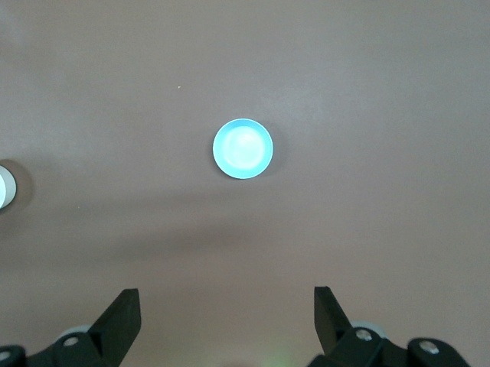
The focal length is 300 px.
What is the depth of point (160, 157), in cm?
64.1
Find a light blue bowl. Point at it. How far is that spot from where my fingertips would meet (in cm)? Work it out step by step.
Where the fingertips would meet: at (227, 292), depth ~ 16.4 cm
Light blue bowl: at (242, 145), depth ~ 62.1 cm
Ahead = object depth - fingertip depth = 62.1 - 16.4 = 45.7 cm
Right of the fingertips ~ 0.1 cm
Down from the fingertips ~ -14.2 cm
Distance = sqrt(ahead**2 + right**2 + down**2) = sqrt(45.7**2 + 0.1**2 + (-14.2)**2) = 47.9 cm
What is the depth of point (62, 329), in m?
0.700
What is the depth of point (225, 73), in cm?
61.5
